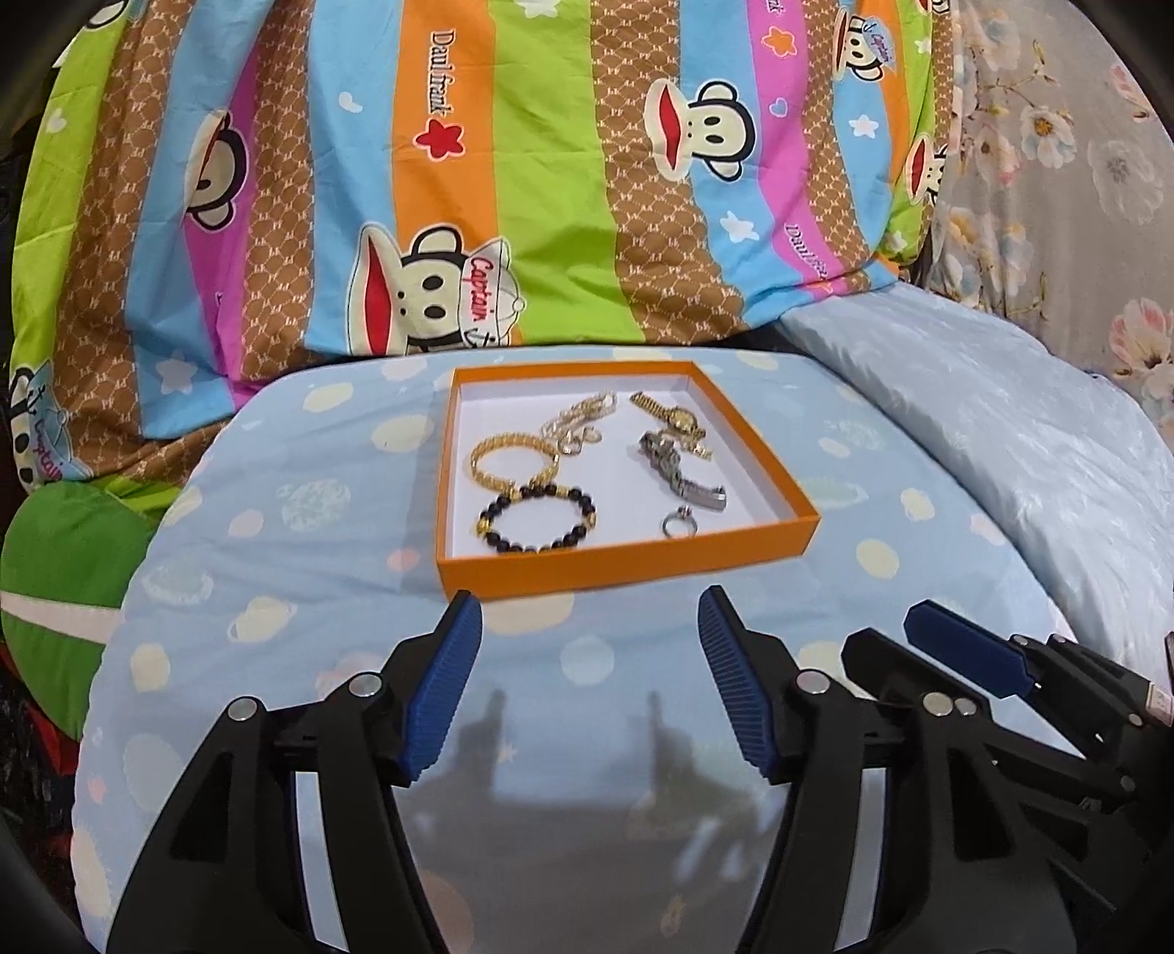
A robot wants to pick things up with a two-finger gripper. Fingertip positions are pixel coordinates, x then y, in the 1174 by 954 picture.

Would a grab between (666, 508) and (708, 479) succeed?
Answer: Yes

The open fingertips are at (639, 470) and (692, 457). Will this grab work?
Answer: Yes

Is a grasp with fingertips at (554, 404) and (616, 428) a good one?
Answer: Yes

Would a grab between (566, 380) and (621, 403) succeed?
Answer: No

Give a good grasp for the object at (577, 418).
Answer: [[564, 407], [597, 426]]

